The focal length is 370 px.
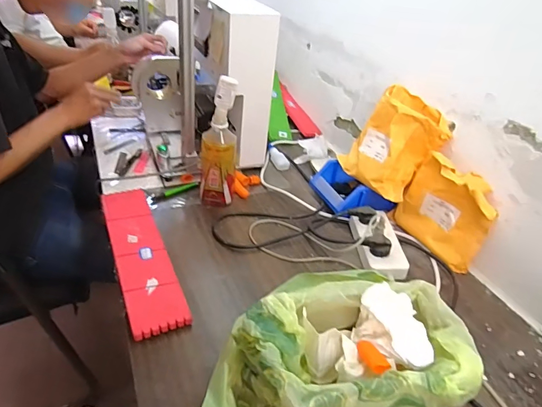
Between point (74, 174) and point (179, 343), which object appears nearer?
point (179, 343)

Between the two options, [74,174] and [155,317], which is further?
[74,174]

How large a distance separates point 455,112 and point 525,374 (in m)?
0.431

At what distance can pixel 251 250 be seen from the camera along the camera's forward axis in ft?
2.193

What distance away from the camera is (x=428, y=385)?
397 mm

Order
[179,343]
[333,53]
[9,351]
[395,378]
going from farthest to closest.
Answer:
[9,351], [333,53], [179,343], [395,378]

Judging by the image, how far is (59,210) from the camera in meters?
0.846

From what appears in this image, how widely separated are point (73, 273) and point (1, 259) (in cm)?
14.2

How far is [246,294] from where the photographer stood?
583mm

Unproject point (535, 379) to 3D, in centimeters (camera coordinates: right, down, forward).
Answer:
(37.0, 24.5, 52.2)

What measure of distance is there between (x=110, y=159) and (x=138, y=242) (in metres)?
0.318

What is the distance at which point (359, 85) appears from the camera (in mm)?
878

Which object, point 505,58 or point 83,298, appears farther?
point 83,298

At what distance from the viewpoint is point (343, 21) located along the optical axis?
0.900m

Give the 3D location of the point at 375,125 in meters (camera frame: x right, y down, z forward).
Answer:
(0.206, -0.153, 0.738)

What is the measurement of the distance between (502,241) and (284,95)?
778 millimetres

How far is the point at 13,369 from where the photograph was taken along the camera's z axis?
1.191m

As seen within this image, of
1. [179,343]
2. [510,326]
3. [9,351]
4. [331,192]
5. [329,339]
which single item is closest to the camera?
[329,339]

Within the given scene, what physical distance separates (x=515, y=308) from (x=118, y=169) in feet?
2.676

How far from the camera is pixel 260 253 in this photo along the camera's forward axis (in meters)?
0.666

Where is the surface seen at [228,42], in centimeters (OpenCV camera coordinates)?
(-7.9, -30.0, 69.4)

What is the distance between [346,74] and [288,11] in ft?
1.245

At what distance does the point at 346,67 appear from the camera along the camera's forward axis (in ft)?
2.984
